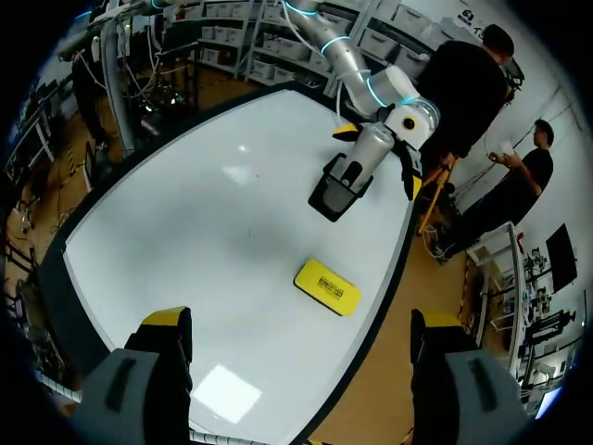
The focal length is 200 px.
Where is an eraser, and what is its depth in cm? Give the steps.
Pixel: (329, 286)
Opposite edges: (319, 302), (338, 275)
Span in pixels = √((338 - 319)² + (302 - 275)²) = 33 px
True span ≈ 5.3 cm
Depth = focal length × true span / span in pixels = 200 × 5.3 / 33 = 32.1 cm
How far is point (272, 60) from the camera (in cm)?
176.1
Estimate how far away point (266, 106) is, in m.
0.521
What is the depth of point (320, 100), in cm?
63.4
